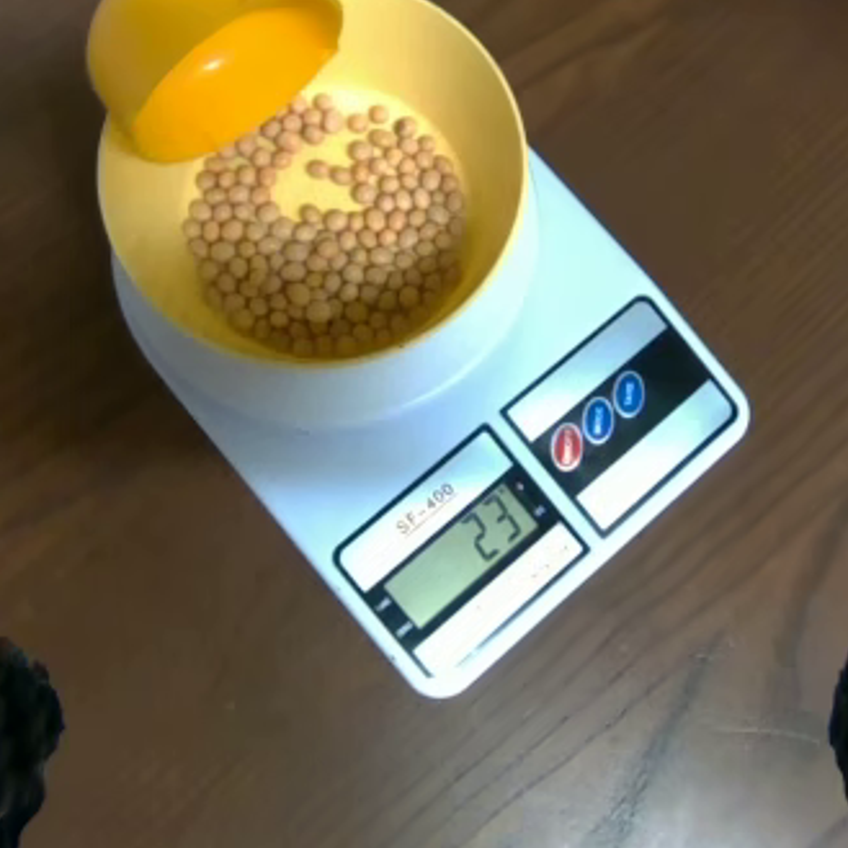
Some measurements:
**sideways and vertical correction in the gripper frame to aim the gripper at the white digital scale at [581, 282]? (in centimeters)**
Right: 4.7 cm, then down: 2.4 cm

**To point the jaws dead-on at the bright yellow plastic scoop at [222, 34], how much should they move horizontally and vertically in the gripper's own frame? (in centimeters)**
Left: 5.5 cm, then up: 6.0 cm

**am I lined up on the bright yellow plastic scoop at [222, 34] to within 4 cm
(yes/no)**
No

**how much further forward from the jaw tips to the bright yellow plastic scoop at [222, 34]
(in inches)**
6.0 in

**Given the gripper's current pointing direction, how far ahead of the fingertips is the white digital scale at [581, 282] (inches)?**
8.3 in

